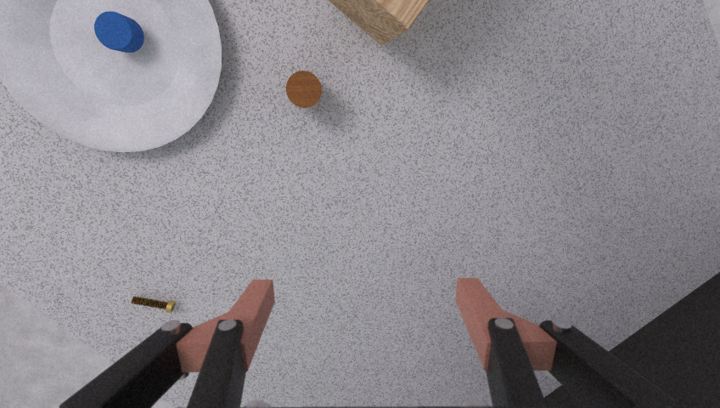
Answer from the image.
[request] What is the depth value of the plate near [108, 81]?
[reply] 31.5 cm
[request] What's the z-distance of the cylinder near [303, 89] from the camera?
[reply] 29.9 cm
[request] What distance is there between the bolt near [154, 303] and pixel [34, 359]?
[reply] 143.1 cm
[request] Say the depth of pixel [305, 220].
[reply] 38.0 cm
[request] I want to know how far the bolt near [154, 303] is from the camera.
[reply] 37.4 cm
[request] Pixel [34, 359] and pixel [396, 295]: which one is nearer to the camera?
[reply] Pixel [396, 295]
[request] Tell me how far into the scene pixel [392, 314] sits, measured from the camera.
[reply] 42.8 cm
